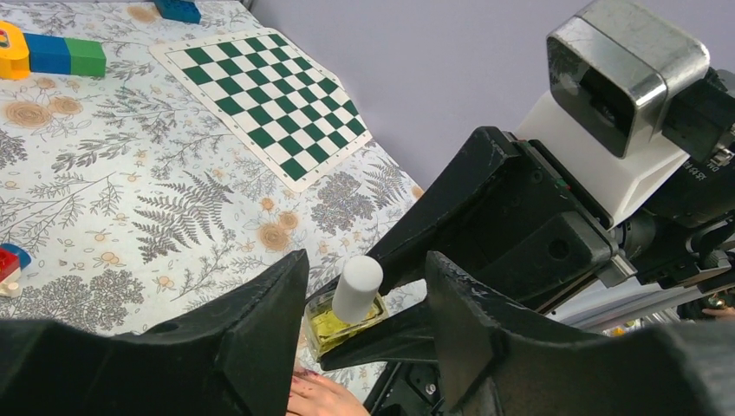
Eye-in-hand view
Measure how far the bottle at pixel (347, 309) and the white cap at pixel (360, 279) are from each other. 1.8 cm
Tell me the distance from the camera to the white cap at pixel (360, 279). 13.8 cm
I'd like to know the width of the white cap at pixel (360, 279). 1.5 cm
From this vantage point, how far off is the bottle? 14.8 cm
